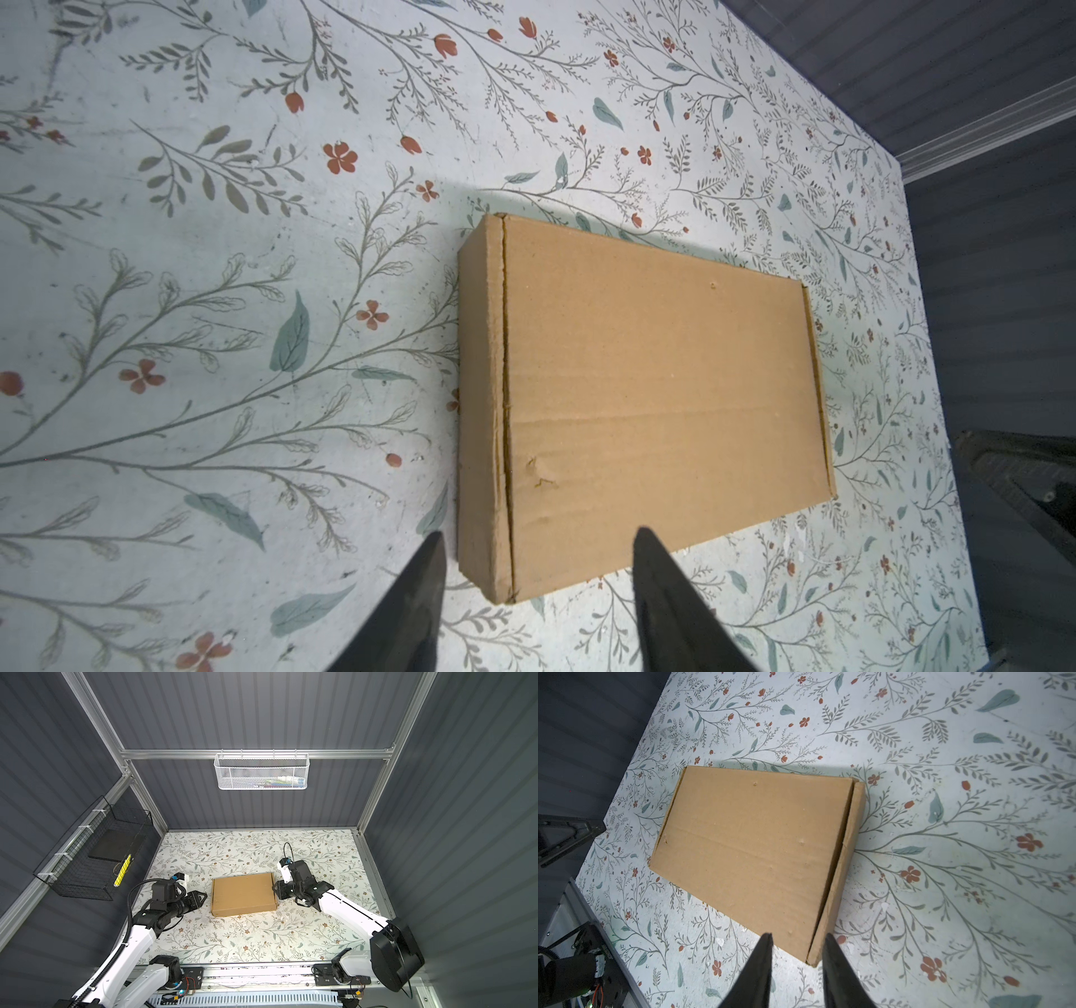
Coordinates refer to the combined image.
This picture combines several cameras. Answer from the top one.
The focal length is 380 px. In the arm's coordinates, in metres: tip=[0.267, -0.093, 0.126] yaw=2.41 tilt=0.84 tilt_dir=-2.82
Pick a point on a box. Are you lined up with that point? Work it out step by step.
Box: pixel (652, 401)
Where the gripper would land if it went straight down: (426, 494)
Gap right in the image ~ 0.109 m
Gap up in the image ~ 0.044 m
Image right, in the arm's axes = (cos(yaw), sin(yaw)) = (cos(2.41), sin(2.41)) = (-0.744, 0.668)
Image up, in the arm's axes = (-sin(yaw), cos(yaw)) = (-0.668, -0.744)
Move = gap right * image right + gap up * image up = 0.109 * (-0.744, 0.668) + 0.044 * (-0.668, -0.744) = (-0.110, 0.040) m
Target = tip + move = (0.267, -0.093) + (-0.110, 0.040) = (0.157, -0.053) m
Distance to move = sqrt((-0.110)**2 + 0.040**2) = 0.117 m
Lined up (within 0.02 m)? 0.117 >= 0.02, so no
